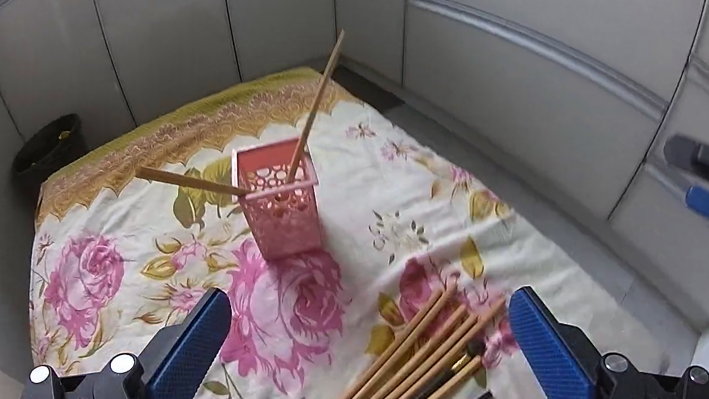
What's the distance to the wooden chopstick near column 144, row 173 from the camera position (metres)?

0.186

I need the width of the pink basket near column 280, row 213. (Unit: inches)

2.6

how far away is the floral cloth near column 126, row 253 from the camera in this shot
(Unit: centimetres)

34.5

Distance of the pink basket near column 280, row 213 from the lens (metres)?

0.312

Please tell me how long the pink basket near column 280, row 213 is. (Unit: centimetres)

11.7

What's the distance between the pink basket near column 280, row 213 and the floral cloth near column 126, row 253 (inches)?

9.1

